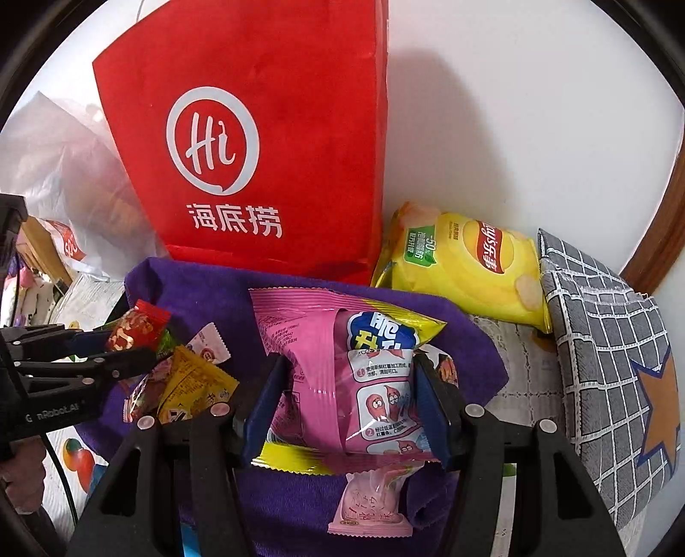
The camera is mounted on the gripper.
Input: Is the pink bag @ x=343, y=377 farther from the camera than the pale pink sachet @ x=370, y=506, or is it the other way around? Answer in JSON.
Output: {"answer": "pale pink sachet"}
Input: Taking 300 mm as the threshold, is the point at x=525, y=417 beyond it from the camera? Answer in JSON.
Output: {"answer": false}
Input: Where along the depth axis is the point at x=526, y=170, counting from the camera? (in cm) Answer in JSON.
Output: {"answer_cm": 22.1}
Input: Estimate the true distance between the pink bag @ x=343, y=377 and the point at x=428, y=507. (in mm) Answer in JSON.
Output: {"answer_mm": 105}
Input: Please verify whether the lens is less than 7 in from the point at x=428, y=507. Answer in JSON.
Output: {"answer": true}
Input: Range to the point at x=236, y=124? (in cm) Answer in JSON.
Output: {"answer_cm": 12.5}
